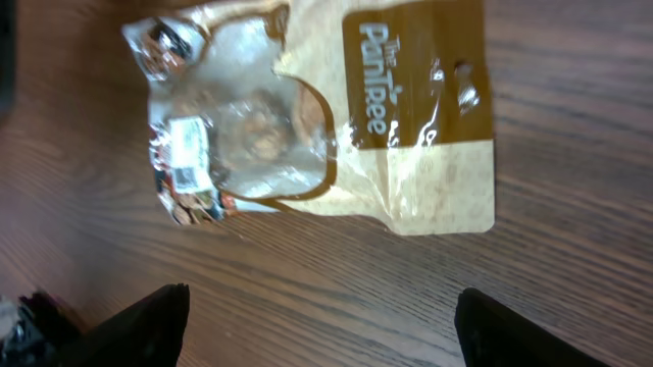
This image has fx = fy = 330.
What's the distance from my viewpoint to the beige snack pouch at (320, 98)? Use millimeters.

Approximately 176 mm

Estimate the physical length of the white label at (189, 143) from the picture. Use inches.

Approximately 2.0 in

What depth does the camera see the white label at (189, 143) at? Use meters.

Approximately 0.219 m

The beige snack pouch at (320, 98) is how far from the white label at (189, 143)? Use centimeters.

Approximately 10.0 cm

